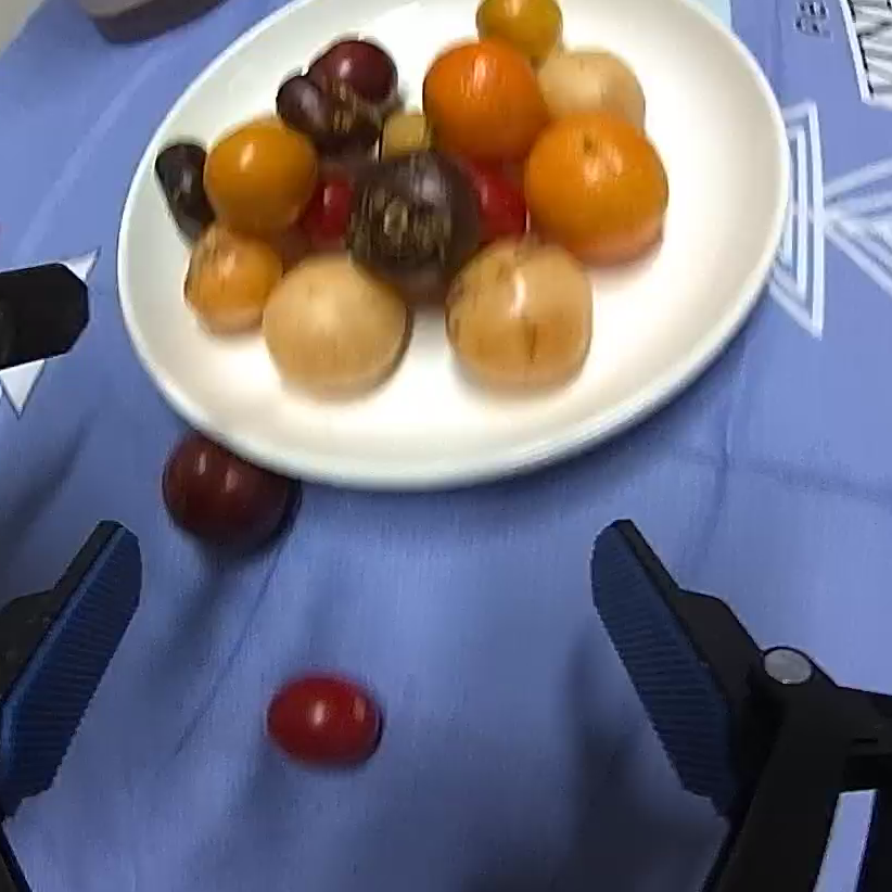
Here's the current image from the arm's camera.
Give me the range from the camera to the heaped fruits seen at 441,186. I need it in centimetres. ~18.4 centimetres.
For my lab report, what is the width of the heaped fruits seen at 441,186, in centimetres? ~4.1 centimetres.
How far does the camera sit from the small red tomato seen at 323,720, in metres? ~0.165 metres.
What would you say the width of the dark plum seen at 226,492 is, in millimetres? ~41 millimetres.
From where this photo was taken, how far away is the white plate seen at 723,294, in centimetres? ~17.3 centimetres.
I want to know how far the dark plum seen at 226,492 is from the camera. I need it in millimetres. ~195 millimetres.
